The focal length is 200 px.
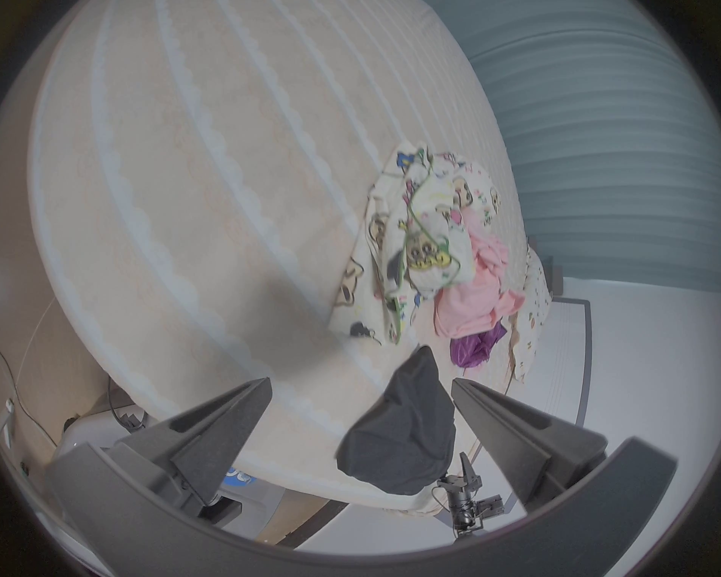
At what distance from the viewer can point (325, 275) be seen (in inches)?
6.95

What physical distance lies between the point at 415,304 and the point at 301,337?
0.121 metres

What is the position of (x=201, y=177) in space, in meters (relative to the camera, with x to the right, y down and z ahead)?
(-0.113, -0.079, 0.104)

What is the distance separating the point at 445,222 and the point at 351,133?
140 mm

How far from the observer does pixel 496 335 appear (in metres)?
0.362

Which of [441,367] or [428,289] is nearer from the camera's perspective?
[428,289]

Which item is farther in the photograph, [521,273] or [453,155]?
[521,273]

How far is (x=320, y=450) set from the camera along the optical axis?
18.0 cm

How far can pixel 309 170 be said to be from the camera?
0.516ft

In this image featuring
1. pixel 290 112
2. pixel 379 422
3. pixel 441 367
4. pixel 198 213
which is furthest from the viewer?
pixel 441 367

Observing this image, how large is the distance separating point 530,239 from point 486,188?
1484mm

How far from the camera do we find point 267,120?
0.126 m

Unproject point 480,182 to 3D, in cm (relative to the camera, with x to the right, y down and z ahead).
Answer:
(18.3, -16.2, 25.0)

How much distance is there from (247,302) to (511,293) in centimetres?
44.1

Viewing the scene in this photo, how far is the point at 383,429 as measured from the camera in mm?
215

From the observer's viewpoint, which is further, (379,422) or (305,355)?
(379,422)

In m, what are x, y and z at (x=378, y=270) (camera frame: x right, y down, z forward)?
(0.018, -0.018, 0.202)

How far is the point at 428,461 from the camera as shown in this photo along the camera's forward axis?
0.954 feet

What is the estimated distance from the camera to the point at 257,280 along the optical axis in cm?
13.9

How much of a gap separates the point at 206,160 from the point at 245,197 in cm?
4.3

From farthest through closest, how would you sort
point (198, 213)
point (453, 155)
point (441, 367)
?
point (441, 367) → point (453, 155) → point (198, 213)

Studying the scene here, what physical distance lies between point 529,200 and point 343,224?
1589 mm

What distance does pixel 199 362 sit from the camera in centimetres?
11.2
